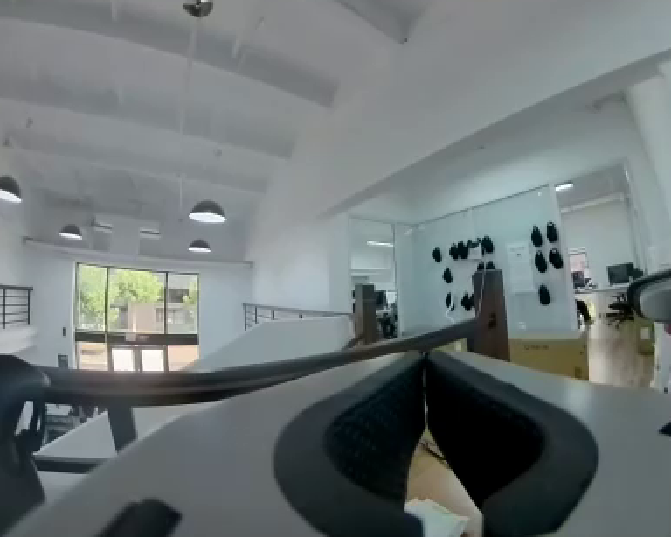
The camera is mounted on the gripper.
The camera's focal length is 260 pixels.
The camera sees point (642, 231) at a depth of 1.52 m.
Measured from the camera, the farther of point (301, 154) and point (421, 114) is point (301, 154).
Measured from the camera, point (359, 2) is 1.63 m away.
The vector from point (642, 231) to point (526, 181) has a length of 1.55 m.
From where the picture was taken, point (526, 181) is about 2.61 m away.
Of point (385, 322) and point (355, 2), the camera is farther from point (385, 322).
